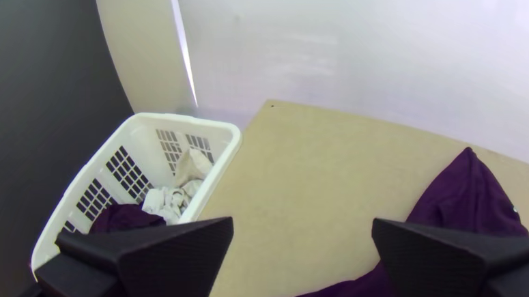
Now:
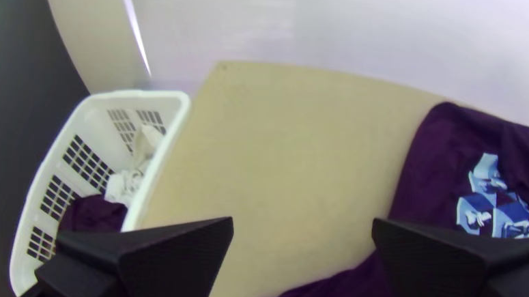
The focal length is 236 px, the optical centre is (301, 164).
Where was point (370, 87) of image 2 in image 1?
[402, 134]
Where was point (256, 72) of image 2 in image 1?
[300, 113]
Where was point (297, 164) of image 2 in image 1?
[334, 199]
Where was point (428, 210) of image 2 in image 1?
hidden
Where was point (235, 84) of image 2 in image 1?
[282, 123]
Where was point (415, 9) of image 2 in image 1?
[444, 60]
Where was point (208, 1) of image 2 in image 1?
[258, 41]
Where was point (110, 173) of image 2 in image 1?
[150, 187]
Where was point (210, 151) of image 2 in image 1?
[257, 181]
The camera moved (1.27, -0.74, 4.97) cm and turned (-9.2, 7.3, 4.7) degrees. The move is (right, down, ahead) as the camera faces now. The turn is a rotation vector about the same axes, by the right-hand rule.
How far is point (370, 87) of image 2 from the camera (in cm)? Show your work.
Match in image 1: (402, 134)
Lens distortion: too large to triangulate
Depth ≈ 44.3 cm
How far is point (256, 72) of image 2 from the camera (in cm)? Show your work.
Match in image 1: (300, 113)
Lens distortion: too large to triangulate
Depth ≈ 45.3 cm
